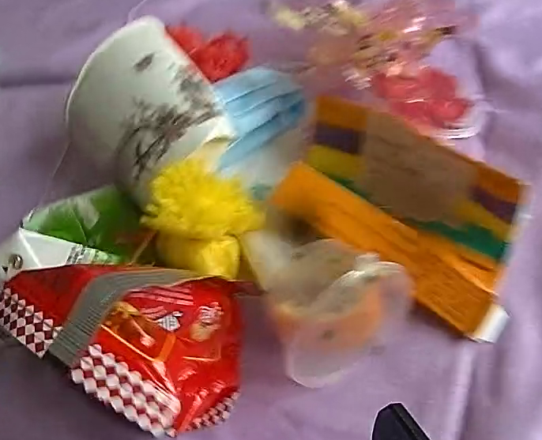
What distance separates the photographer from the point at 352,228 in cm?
19.8

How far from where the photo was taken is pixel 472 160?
0.180 m

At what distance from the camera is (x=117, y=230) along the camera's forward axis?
0.222 metres

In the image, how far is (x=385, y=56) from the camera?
0.212 meters

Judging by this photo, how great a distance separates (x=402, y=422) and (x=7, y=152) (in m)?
0.301

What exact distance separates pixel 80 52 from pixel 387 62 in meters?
0.232

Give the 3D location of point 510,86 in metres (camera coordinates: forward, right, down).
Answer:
(0.248, 0.139, -0.078)

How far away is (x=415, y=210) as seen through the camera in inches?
8.31

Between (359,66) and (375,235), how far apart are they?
76mm

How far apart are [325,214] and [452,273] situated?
0.190ft

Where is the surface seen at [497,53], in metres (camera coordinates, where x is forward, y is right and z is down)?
(0.262, 0.140, -0.102)

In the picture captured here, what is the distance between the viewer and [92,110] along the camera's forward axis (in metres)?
0.224

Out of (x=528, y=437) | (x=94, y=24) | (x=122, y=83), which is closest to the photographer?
(x=528, y=437)

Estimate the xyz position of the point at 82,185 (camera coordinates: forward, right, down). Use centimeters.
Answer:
(26.6, -10.8, -2.2)

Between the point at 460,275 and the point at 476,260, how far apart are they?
0.016 m

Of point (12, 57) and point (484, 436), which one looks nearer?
point (484, 436)

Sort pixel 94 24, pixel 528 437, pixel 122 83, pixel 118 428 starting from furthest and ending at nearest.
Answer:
pixel 94 24 → pixel 122 83 → pixel 118 428 → pixel 528 437

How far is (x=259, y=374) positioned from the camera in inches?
7.79

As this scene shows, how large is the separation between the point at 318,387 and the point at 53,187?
192 millimetres

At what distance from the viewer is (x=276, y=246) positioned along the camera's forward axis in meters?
0.208

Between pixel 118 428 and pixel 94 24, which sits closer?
pixel 118 428

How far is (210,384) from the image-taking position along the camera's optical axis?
0.587 feet
